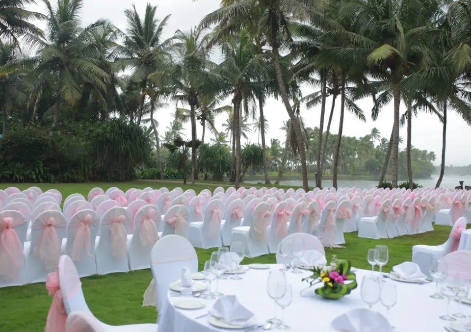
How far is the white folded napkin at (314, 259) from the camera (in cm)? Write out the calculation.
Edges: (298, 262), (327, 261)
Real span ~ 24.6 cm
Span in the image = sqrt((327 - 298)**2 + (262 - 261)**2) = 29 px
Focal length ~ 400 px
Depth = focal length * real span / span in the image = 400 * 24.6 / 29 = 339.3 cm
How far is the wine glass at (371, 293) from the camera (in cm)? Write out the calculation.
Edges: (372, 274), (369, 307)
Real span ~ 17.9 cm
Span in the image = sqrt((372 - 369)**2 + (307 - 274)**2) = 33 px
Depth = focal length * real span / span in the image = 400 * 17.9 / 33 = 217.0 cm
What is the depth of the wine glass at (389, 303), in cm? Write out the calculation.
Edges: (389, 282), (389, 321)
Real span ~ 21.6 cm
Span in the image = 321 - 282 = 39 px
Depth = focal length * real span / span in the image = 400 * 21.6 / 39 = 221.5 cm
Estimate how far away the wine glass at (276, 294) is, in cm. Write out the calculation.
Edges: (278, 269), (274, 326)
Real span ~ 30.5 cm
Span in the image = sqrt((278 - 274)**2 + (326 - 269)**2) = 57 px
Depth = focal length * real span / span in the image = 400 * 30.5 / 57 = 214.0 cm
